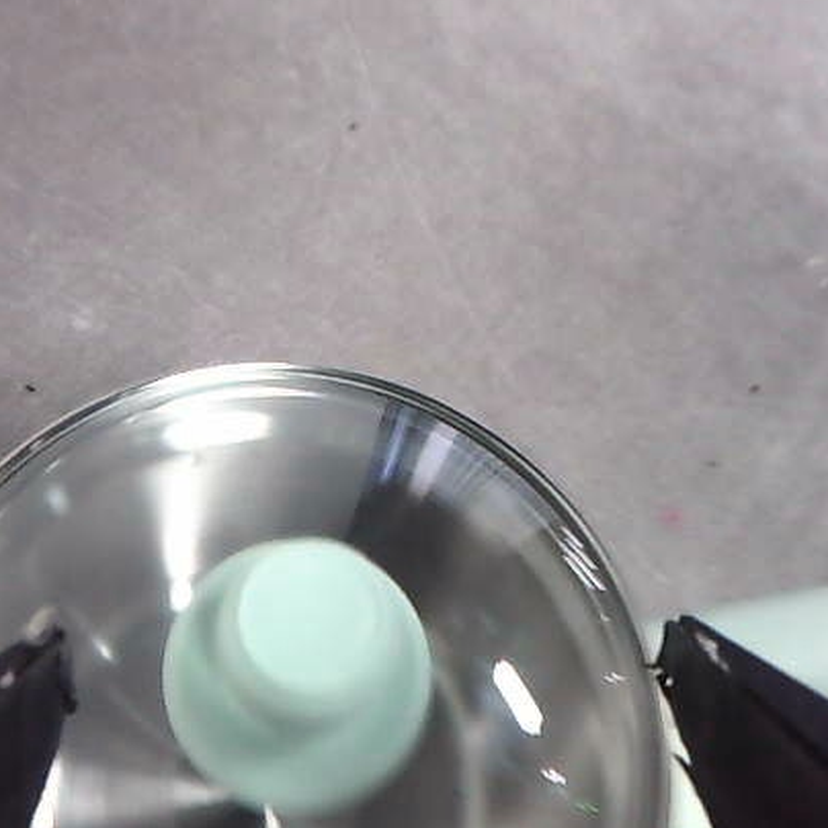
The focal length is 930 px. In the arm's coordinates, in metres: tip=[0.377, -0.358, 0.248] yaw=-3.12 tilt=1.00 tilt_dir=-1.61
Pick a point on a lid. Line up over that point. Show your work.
Lid: pixel (263, 642)
Where the gripper would land: (350, 766)
Error right in the picture ~ -0.017 m
Error up in the picture ~ 0.013 m
Picture right, in the arm's axes = (cos(yaw), sin(yaw)) = (cos(-3.12), sin(-3.12)) = (-1.000, -0.022)
Picture up, in the arm's axes = (-sin(yaw), cos(yaw)) = (0.022, -1.000)
Move = error right * picture right + error up * picture up = -0.017 * (-1.000, -0.022) + 0.013 * (0.022, -1.000) = (0.017, -0.013) m
Goal = tip + move = (0.377, -0.358) + (0.017, -0.013) = (0.394, -0.371) m
Distance to move = sqrt(0.017**2 + (-0.013)**2) = 0.021 m
Lined up before the move (within 0.02 m)? 0.021 >= 0.02, so no
